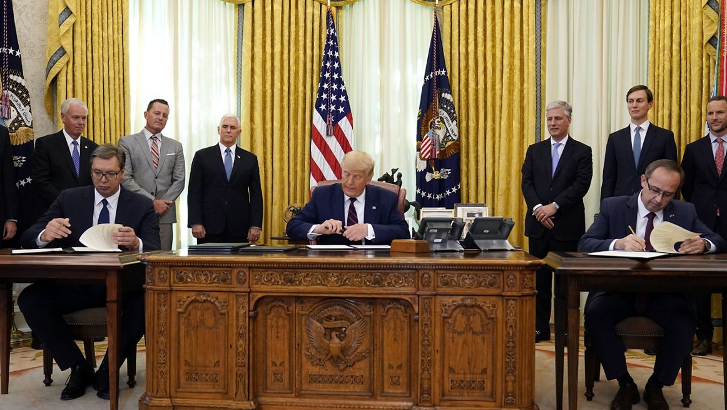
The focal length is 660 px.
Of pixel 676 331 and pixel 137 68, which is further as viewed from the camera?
pixel 137 68

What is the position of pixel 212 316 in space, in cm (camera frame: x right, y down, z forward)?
(-74, 55, 322)

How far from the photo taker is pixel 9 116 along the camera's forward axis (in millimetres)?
5462

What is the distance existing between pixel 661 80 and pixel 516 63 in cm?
132

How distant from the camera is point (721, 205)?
5.03 m

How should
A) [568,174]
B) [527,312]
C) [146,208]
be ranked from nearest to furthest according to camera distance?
[527,312]
[146,208]
[568,174]

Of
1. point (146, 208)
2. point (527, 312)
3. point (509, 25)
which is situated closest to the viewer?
point (527, 312)

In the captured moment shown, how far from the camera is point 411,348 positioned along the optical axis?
313cm

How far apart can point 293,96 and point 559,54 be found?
2.67 meters

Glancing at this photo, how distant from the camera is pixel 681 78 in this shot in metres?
5.90

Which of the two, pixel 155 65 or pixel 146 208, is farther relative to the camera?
pixel 155 65

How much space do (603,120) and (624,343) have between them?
3293mm

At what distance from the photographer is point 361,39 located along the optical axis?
22.3ft

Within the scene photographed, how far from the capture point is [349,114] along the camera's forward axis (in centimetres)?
651

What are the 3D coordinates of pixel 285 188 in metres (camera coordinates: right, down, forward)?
(-0.79, -0.16, 6.67)

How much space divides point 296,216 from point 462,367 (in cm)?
166

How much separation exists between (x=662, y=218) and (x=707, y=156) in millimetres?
1675

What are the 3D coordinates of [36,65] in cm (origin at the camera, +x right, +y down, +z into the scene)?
(-309, -132, 623)

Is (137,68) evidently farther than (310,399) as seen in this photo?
Yes

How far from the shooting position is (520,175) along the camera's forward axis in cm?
637

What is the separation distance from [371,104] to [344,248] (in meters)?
3.46

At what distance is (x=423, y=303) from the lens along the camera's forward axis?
3094mm

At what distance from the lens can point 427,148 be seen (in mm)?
6354
